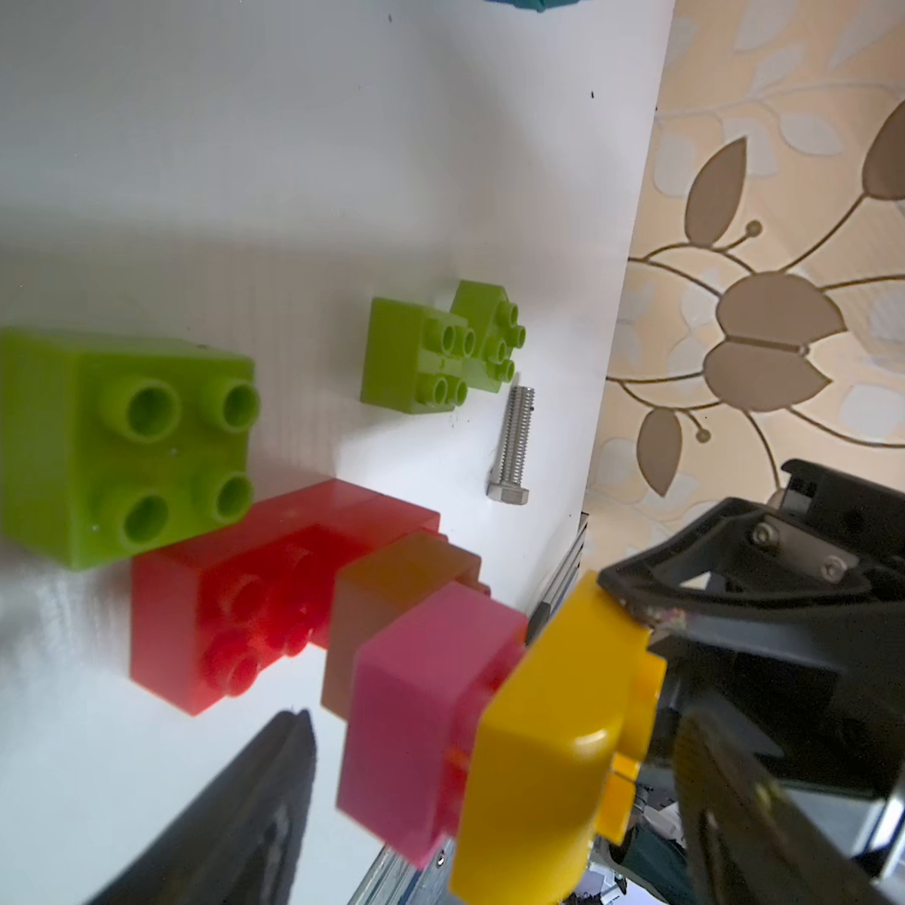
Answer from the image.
The Euclidean distance from the gripper fingertips to the grey bolt located at x=505, y=488 is 7.7 inches.
